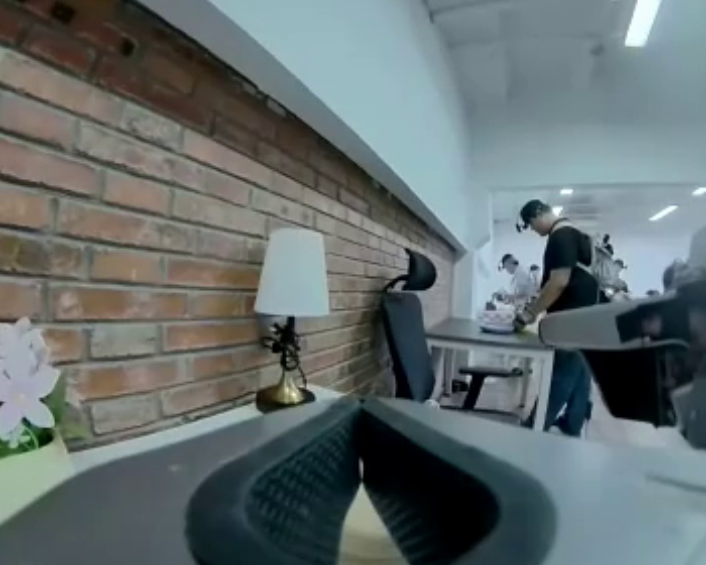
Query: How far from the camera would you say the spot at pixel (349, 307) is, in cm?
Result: Roughly 108.4 cm.
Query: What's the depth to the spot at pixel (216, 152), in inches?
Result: About 21.4 in from the camera.
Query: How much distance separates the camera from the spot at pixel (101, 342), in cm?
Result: 38.3 cm or so.
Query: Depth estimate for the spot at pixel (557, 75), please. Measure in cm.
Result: It's 229.0 cm away.
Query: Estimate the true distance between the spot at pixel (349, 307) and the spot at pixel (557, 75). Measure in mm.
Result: About 3186 mm.
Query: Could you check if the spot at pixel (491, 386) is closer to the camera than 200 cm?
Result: Nope.
